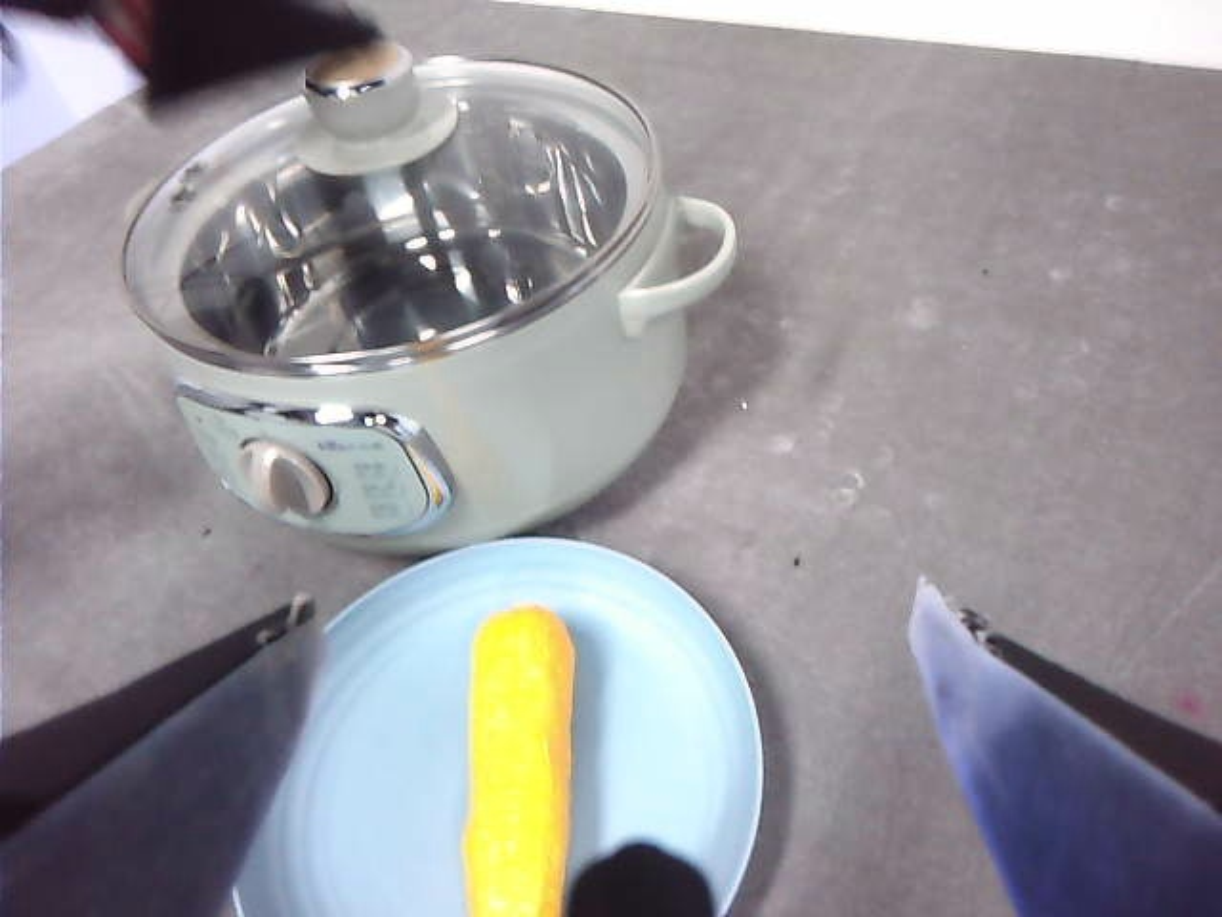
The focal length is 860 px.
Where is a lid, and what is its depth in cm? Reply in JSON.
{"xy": [405, 211], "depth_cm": 48.7}
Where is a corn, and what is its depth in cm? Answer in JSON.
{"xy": [516, 845], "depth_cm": 29.4}
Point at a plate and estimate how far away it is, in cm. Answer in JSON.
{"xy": [358, 839], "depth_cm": 33.0}
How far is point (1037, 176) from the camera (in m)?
0.564
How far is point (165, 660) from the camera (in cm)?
39.8
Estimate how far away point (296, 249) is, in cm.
46.2
